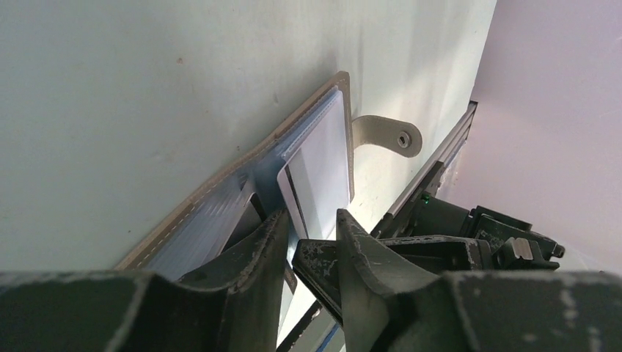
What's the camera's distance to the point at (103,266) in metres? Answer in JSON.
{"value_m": 0.094}
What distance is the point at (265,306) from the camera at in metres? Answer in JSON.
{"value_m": 0.089}
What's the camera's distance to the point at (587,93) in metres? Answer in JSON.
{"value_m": 0.494}
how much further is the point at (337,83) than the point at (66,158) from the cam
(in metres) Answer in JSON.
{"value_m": 0.084}
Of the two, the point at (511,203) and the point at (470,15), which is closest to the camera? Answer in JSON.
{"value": "point at (470,15)"}
